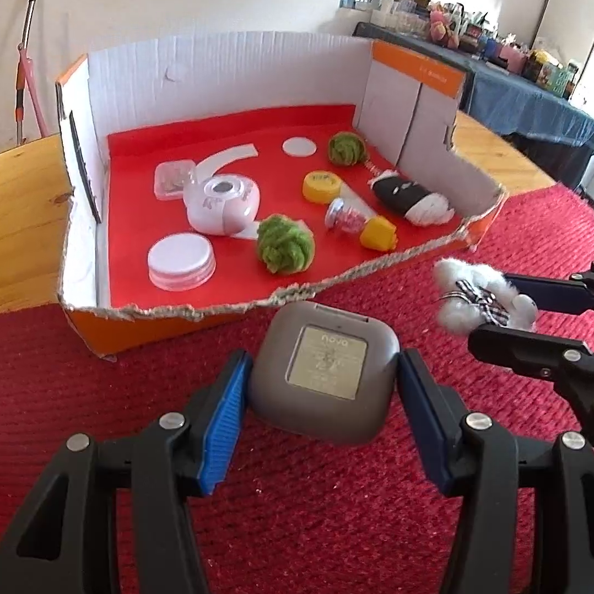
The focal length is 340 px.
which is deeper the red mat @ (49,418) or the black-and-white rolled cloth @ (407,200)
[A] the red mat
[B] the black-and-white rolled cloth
B
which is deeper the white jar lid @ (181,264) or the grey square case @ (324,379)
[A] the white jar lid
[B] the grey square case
A
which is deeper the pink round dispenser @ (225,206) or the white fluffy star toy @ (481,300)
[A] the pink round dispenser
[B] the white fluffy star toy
A
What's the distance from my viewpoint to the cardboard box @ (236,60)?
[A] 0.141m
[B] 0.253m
B
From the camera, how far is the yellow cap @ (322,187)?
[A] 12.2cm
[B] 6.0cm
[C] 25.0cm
C
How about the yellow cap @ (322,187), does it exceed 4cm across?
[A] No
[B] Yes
A
